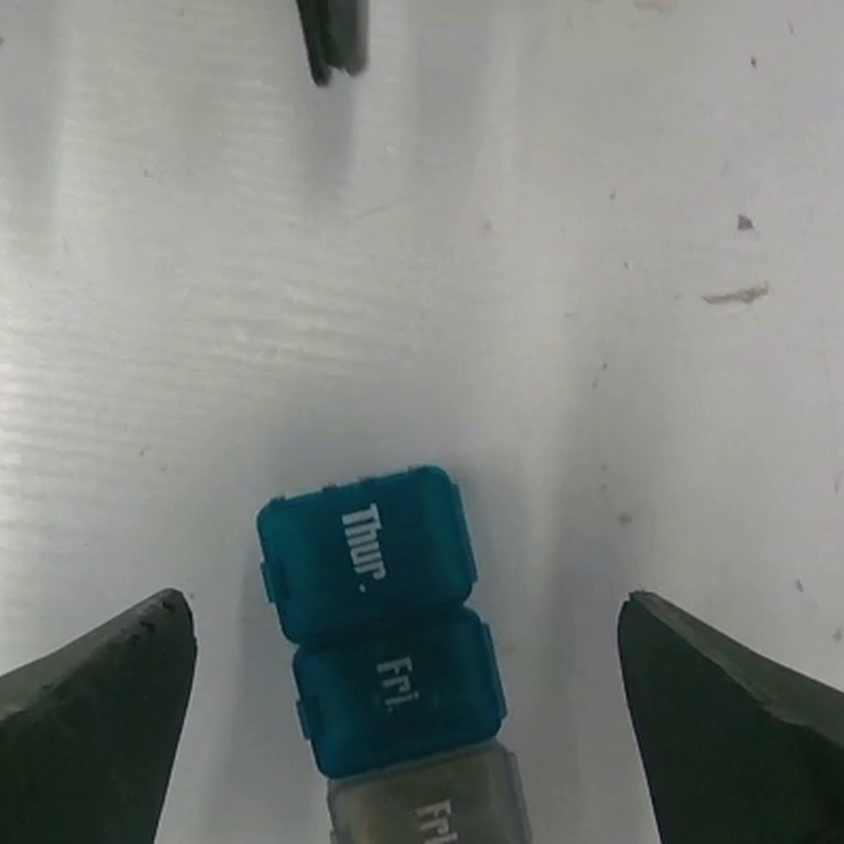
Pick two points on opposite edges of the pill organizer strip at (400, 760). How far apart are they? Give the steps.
Physical span ≈ 3.4 cm
Endpoints: (329, 776), (495, 740)
Apparent span = sqrt((495 - 329)^2 + (776 - 740)^2) = 170 px
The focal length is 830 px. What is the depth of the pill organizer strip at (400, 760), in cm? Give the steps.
Distance = focal length * physical span / apparent span = 830 * 3.4 / 170 = 16.6 cm
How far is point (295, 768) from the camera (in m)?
0.185
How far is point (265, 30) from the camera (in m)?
0.169
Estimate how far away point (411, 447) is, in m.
0.182
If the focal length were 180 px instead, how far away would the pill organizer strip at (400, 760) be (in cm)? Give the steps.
Distance = focal length * physical span / apparent span = 180 * 3.4 / 170 = 3.6 cm
